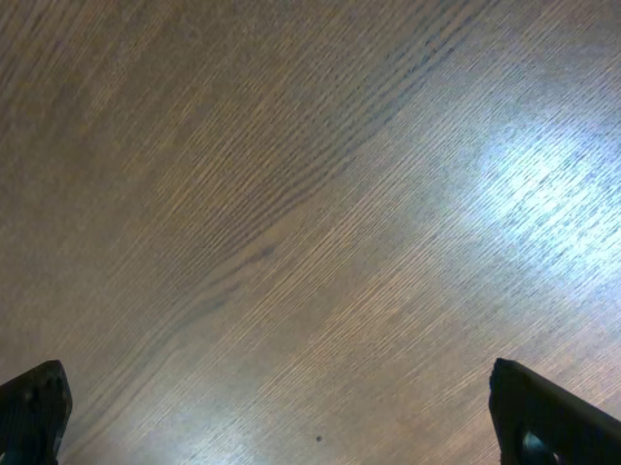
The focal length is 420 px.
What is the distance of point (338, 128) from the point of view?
251 mm

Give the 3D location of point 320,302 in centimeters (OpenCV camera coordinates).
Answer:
(0.6, 4.9, 29.2)

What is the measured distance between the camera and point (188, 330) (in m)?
0.29

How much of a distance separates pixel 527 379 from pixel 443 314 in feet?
0.75

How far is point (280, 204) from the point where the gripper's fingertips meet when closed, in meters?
0.18

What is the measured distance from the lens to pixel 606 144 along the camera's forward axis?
27.4cm

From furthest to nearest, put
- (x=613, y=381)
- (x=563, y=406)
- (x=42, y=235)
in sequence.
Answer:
(x=613, y=381), (x=42, y=235), (x=563, y=406)

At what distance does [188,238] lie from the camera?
10.43 inches

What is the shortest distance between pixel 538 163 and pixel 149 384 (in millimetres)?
306

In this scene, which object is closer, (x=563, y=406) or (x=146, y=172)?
(x=563, y=406)

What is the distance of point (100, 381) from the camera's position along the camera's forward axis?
0.30m

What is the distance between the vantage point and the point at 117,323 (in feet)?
0.92

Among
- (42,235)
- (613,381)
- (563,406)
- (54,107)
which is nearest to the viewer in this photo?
(563,406)

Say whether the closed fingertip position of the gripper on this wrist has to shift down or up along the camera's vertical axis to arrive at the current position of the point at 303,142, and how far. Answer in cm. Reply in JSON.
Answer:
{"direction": "up", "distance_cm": 8.8}

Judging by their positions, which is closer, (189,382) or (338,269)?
(338,269)

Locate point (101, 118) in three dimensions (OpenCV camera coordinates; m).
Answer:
(-0.122, -0.067, 0.233)

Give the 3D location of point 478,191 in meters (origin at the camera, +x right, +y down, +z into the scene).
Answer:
(0.105, -0.026, 0.276)

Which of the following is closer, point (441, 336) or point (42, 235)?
point (42, 235)

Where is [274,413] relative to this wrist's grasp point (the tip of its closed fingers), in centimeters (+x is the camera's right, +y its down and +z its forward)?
(-1.9, 10.6, 22.9)

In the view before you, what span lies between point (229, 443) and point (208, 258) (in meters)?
0.16

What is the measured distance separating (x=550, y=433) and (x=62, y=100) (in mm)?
263

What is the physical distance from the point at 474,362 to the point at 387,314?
0.08 m

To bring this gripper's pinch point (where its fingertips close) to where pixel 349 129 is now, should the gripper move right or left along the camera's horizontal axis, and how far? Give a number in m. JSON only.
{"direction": "right", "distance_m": 0.032}

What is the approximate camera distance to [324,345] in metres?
0.30

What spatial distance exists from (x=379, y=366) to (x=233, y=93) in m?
0.22

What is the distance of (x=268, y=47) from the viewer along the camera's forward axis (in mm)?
231

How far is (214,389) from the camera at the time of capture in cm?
30.9
